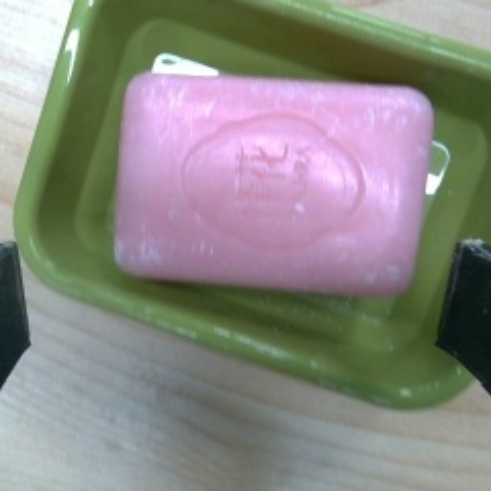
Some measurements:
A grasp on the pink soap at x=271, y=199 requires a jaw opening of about 5 cm.
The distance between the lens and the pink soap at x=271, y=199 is 10 cm.
